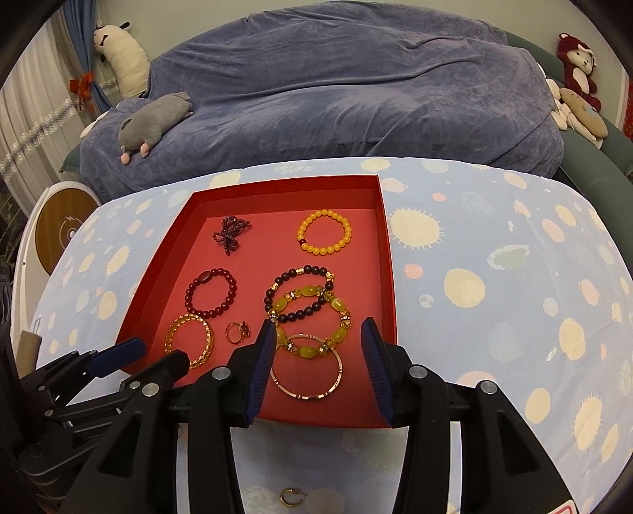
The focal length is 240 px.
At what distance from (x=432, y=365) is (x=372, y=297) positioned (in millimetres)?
83

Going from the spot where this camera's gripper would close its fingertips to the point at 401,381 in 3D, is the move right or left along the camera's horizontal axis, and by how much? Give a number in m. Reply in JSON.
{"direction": "right", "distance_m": 0.028}

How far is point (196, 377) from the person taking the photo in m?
0.190

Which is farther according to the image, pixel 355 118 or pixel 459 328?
pixel 355 118

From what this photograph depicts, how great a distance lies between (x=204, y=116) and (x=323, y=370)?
1.158 metres

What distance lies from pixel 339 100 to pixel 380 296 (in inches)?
30.62

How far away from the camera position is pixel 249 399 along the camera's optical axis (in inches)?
2.81

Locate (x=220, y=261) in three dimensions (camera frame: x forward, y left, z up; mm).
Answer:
(275, 116, 6)

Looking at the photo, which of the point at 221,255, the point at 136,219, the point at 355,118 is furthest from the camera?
the point at 355,118

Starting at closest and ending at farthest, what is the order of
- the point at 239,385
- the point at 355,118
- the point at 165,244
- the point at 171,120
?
the point at 239,385 → the point at 165,244 → the point at 355,118 → the point at 171,120

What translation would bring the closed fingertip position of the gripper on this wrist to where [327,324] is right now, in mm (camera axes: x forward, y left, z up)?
(82, -7, -15)

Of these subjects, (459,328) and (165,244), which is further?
(165,244)

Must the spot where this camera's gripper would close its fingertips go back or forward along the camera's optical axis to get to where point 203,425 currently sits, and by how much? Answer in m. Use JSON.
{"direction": "back", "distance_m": 0.076}

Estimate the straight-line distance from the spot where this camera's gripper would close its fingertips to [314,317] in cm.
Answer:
8.8

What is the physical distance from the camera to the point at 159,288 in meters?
0.235

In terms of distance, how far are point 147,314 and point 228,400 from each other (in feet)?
0.689

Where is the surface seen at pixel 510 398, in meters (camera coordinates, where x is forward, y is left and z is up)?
(0.139, -0.165, -0.114)

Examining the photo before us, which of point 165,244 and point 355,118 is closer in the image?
point 165,244

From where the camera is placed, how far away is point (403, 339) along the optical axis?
0.193 metres

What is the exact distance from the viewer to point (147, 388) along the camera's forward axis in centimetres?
6.3

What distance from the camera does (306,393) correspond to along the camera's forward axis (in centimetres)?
17.6

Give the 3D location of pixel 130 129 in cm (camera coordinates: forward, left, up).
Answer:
(70.3, 81.2, 59.1)

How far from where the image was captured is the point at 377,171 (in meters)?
0.342

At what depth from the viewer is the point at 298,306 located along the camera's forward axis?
8.86 inches

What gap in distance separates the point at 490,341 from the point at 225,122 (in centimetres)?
100.0

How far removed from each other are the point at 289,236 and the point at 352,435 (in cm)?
21.6

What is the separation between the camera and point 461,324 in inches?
7.52
